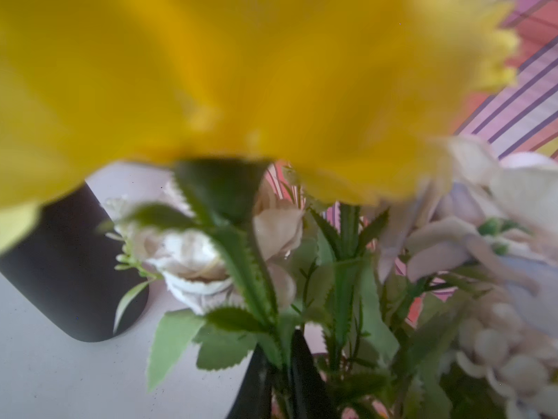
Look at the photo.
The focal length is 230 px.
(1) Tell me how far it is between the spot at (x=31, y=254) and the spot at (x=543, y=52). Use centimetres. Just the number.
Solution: 44.8
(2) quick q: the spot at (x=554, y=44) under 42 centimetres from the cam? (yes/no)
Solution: yes
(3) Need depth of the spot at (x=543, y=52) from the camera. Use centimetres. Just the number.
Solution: 19.5
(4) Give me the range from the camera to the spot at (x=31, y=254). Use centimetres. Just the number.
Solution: 18.7
